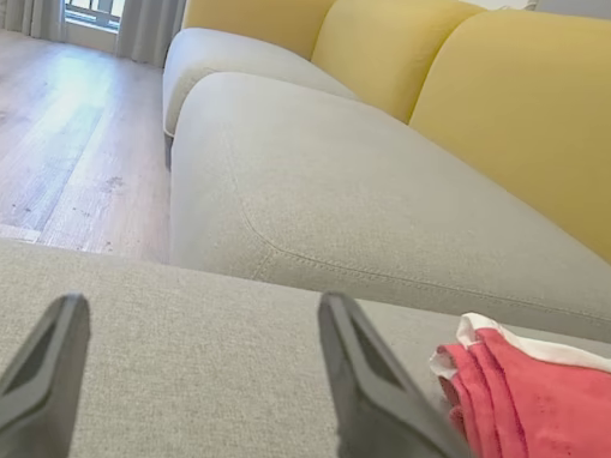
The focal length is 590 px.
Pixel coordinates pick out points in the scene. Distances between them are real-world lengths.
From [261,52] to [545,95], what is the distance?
112.1 centimetres

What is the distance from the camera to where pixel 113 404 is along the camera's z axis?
240 mm

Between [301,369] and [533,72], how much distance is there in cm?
110.0

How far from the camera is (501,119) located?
1.308 m

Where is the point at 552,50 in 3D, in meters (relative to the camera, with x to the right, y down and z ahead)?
(0.462, -0.338, 1.229)

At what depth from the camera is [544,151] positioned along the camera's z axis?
1.148 meters

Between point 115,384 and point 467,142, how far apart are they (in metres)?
1.260

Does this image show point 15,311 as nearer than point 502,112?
Yes

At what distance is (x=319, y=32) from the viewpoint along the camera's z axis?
2.696 meters

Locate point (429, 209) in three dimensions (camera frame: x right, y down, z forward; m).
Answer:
(0.149, -0.024, 0.767)

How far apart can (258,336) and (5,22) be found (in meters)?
3.548

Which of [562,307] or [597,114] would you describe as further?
[597,114]

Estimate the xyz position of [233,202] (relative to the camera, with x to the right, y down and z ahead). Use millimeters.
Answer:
(-87, -33, 703)

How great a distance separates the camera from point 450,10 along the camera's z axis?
175.2 centimetres

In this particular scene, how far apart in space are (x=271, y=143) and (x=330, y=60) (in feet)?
5.456

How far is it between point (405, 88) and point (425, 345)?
4.823ft

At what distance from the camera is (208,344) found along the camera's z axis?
310mm

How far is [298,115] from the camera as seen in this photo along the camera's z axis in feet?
3.688

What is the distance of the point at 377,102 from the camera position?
1.881 metres

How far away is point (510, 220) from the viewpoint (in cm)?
88.8

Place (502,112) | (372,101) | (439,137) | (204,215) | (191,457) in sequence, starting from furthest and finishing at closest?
1. (372,101)
2. (439,137)
3. (502,112)
4. (204,215)
5. (191,457)

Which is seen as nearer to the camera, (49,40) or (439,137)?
(439,137)

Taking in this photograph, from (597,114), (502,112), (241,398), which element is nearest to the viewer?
(241,398)
